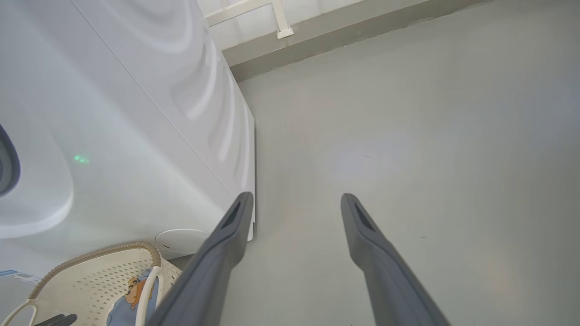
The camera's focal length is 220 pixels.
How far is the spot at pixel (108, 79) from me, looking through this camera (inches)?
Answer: 8.0 inches
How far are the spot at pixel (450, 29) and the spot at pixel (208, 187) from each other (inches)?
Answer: 36.9 inches
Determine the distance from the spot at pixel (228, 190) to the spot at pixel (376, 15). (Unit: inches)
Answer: 34.0 inches
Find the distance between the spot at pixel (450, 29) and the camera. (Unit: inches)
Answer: 29.2 inches
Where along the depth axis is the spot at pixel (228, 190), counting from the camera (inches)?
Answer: 15.3 inches
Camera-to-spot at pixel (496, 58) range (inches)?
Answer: 22.6 inches
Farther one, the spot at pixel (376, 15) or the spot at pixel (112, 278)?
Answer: the spot at pixel (376, 15)
